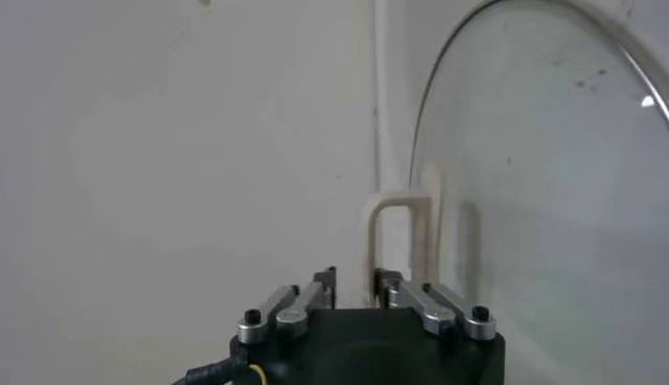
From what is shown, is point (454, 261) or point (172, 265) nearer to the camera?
point (454, 261)

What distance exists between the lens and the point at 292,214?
59.3 centimetres

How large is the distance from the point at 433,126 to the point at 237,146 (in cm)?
38.7

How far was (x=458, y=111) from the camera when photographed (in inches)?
9.53

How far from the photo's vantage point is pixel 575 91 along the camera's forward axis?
134mm

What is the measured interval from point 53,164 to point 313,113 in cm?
44.3

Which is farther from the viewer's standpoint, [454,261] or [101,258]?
[101,258]

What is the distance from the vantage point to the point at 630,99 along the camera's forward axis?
11.1 cm

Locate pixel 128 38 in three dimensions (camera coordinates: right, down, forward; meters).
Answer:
(-0.343, -0.257, 0.555)

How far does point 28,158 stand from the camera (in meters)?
0.57

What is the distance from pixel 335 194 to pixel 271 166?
118mm

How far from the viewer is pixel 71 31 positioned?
54.6 cm

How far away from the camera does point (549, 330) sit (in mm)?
156

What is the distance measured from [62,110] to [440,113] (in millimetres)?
613

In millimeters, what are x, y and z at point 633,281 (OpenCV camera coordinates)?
(98, 28, 113)

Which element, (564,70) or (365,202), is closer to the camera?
(564,70)

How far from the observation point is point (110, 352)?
1.999ft
